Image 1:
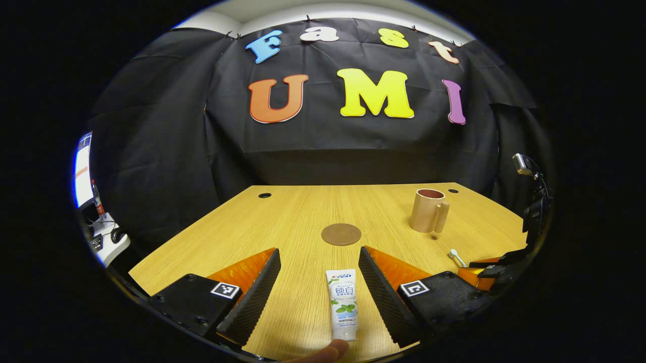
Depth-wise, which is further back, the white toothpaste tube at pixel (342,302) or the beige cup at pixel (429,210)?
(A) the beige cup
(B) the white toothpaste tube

A

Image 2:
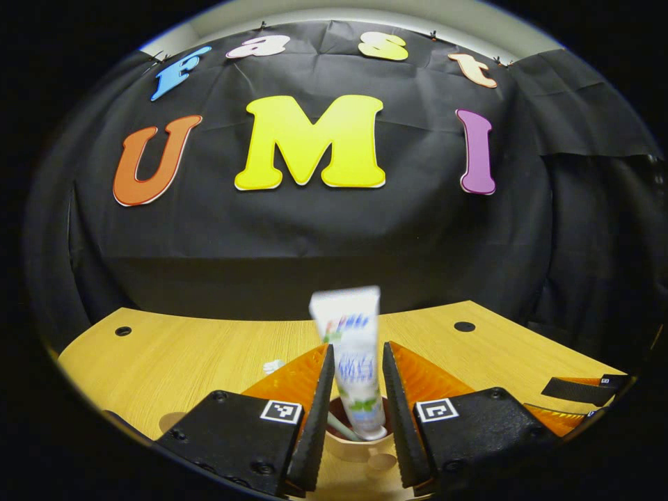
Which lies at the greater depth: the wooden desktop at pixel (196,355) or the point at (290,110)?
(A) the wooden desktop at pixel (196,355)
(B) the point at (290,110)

B

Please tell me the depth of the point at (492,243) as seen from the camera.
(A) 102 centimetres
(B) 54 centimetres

B

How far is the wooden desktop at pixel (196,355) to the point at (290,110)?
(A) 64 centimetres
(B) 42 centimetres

A

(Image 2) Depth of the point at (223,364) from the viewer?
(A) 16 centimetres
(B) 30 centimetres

B

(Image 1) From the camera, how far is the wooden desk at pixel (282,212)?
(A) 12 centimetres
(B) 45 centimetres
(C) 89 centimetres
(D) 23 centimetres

B

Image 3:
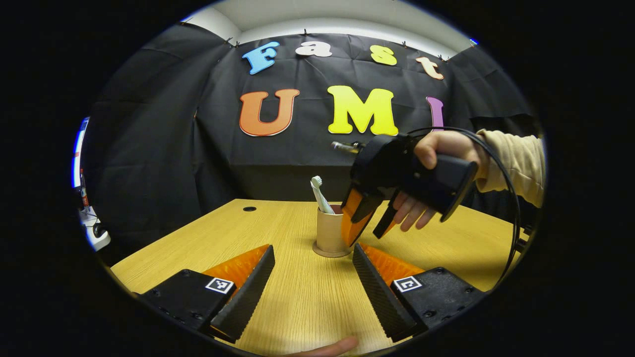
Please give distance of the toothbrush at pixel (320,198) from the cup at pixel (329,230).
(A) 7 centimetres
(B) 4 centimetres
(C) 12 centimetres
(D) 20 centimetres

A

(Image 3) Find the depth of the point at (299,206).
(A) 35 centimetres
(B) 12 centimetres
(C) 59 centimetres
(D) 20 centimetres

C

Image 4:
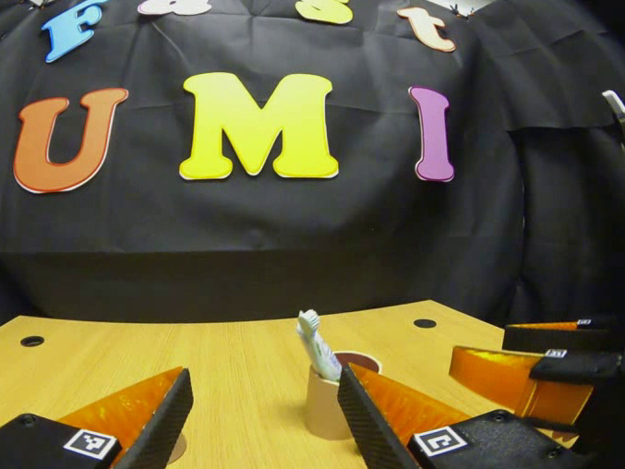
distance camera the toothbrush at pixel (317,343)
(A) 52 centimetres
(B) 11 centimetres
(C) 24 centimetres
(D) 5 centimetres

C

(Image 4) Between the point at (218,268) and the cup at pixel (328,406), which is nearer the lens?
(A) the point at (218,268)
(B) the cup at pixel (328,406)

B

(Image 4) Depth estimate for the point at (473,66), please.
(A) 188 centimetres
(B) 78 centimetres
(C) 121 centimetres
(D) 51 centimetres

B

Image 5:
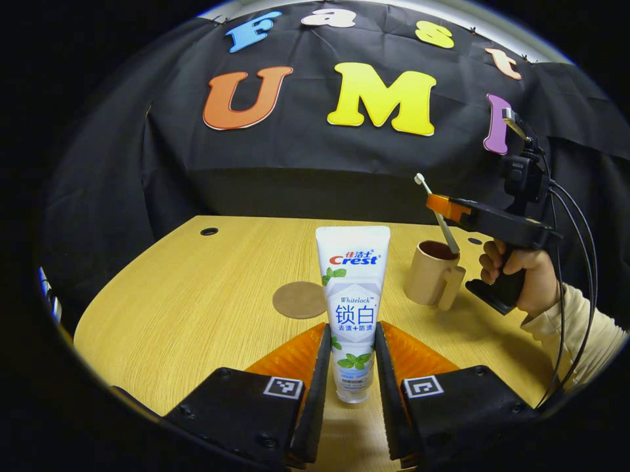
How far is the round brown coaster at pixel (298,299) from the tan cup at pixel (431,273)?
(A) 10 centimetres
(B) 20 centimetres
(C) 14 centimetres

B

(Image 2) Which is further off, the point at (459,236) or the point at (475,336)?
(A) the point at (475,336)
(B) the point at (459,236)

B

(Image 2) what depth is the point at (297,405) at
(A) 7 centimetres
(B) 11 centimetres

A

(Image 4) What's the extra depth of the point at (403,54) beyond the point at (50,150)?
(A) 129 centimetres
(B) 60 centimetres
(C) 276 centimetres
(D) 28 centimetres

D

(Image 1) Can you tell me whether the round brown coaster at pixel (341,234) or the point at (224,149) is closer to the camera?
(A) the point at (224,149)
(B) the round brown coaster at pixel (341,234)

B

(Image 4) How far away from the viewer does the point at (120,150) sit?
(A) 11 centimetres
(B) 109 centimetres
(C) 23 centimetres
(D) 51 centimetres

D

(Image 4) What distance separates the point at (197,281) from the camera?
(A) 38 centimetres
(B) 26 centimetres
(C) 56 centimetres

C

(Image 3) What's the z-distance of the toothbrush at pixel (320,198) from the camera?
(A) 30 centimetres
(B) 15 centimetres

A

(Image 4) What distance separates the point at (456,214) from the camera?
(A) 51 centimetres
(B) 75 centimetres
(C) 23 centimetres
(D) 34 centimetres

B

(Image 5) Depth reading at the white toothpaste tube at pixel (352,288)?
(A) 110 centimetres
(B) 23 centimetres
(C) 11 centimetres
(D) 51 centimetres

C

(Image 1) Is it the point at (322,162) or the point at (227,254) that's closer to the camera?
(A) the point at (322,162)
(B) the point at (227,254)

B

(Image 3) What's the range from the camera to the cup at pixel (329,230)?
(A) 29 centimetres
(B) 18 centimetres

A

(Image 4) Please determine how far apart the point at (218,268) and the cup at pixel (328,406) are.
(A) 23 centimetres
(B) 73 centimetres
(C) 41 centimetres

C

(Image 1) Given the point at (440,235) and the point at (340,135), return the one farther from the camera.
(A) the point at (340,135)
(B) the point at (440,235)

A

